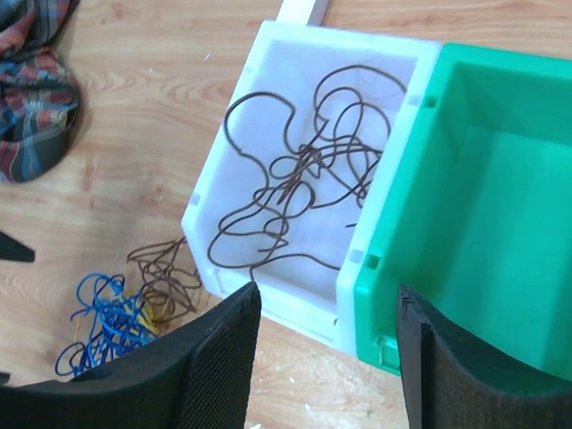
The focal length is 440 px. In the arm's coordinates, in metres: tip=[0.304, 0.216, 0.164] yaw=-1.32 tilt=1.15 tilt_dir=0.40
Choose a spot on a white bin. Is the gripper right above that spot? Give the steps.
White bin: pixel (298, 52)
Going straight down, the gripper lands at: (413, 323)
Error right in the picture ≈ -0.053 m
Error up in the picture ≈ 0.166 m
Picture right, in the arm's axes = (cos(yaw), sin(yaw)) = (cos(-1.32), sin(-1.32)) = (0.248, -0.969)
Picture up, in the arm's axes = (-sin(yaw), cos(yaw)) = (0.969, 0.248)
Move = error right × picture right + error up × picture up = -0.053 × (0.248, -0.969) + 0.166 × (0.969, 0.248) = (0.148, 0.093) m
Goal = tip + move = (0.304, 0.216) + (0.148, 0.093) = (0.452, 0.309) m
Distance to move = √(0.148² + 0.093²) = 0.175 m
Lined up (within 0.02 m)? 0.175 ≥ 0.02, so no
